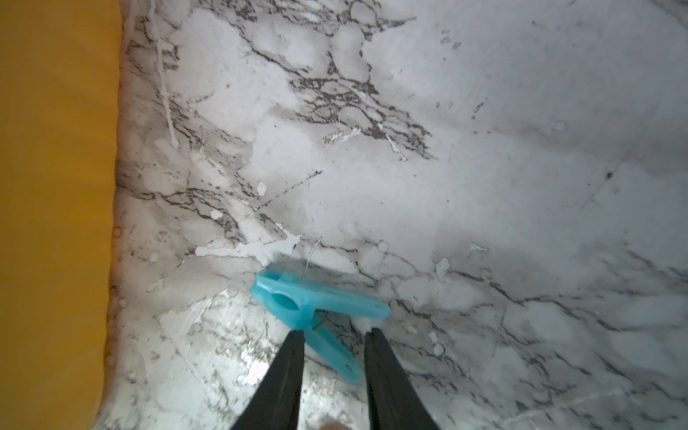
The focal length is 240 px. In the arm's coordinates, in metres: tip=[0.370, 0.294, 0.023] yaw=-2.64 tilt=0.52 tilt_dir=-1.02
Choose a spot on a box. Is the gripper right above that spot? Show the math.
Box: pixel (55, 186)
Going straight down, the gripper lands at: (337, 335)
Error right in the image ≈ -0.093 m
Error up in the image ≈ 0.055 m
Image right, in the arm's axes = (cos(yaw), sin(yaw)) = (cos(-2.64), sin(-2.64)) = (-0.877, -0.481)
Image up, in the arm's axes = (-sin(yaw), cos(yaw)) = (0.481, -0.877)
Move = error right * image right + error up * image up = -0.093 * (-0.877, -0.481) + 0.055 * (0.481, -0.877) = (0.108, -0.004) m
Target = tip + move = (0.370, 0.294) + (0.108, -0.004) = (0.478, 0.290) m
Length of the move = sqrt(0.108^2 + (-0.004)^2) = 0.108 m
Lined up (within 0.02 m)? 0.108 >= 0.02, so no
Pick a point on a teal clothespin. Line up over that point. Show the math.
Teal clothespin: pixel (297, 297)
Going straight down, the gripper lands at: (337, 335)
Error right in the image ≈ -0.015 m
Error up in the image ≈ 0.018 m
Image right, in the arm's axes = (cos(yaw), sin(yaw)) = (cos(-2.64), sin(-2.64)) = (-0.877, -0.481)
Image up, in the arm's axes = (-sin(yaw), cos(yaw)) = (0.481, -0.877)
Move = error right * image right + error up * image up = -0.015 * (-0.877, -0.481) + 0.018 * (0.481, -0.877) = (0.022, -0.009) m
Target = tip + move = (0.370, 0.294) + (0.022, -0.009) = (0.392, 0.285) m
Length of the move = sqrt(0.022^2 + (-0.009)^2) = 0.024 m
Lined up before moving (within 0.02 m)? 0.024 >= 0.02, so no
